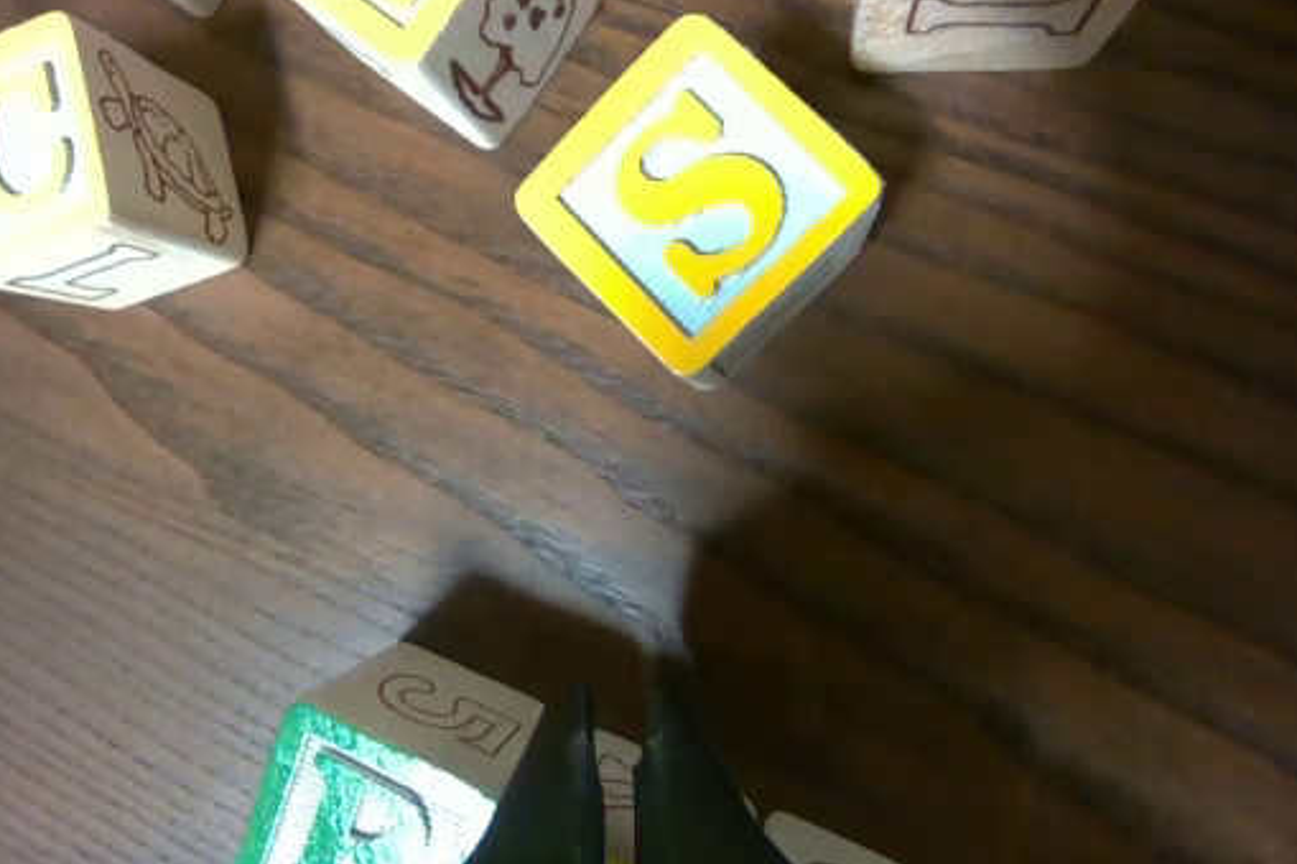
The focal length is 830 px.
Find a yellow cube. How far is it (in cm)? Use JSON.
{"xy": [699, 197], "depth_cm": 9.0}
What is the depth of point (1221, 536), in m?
0.105
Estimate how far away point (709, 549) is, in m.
0.119
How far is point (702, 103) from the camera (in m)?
0.090
